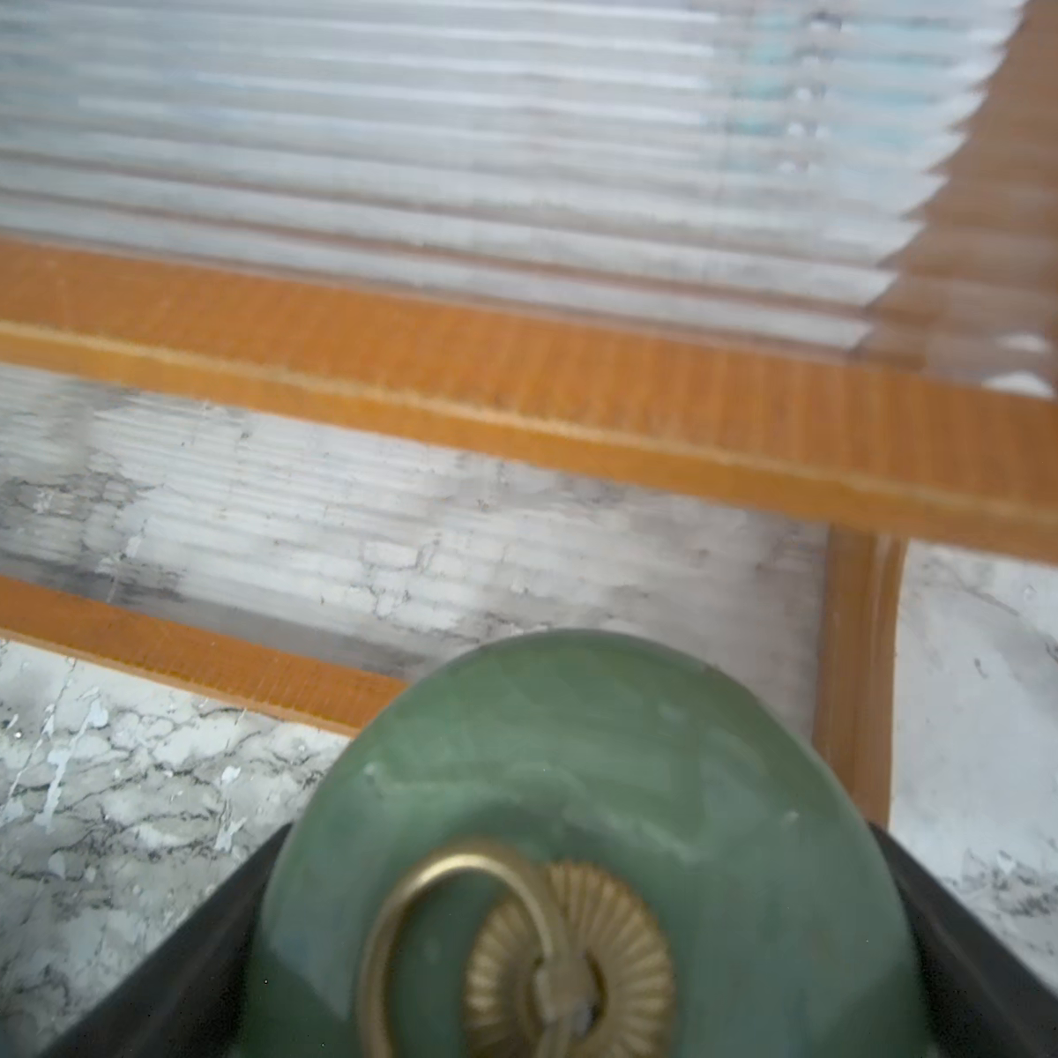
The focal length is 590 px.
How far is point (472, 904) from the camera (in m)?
0.06
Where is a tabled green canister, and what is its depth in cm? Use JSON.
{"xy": [620, 901], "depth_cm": 5.9}
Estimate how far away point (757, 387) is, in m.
0.08
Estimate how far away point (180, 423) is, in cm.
27.5
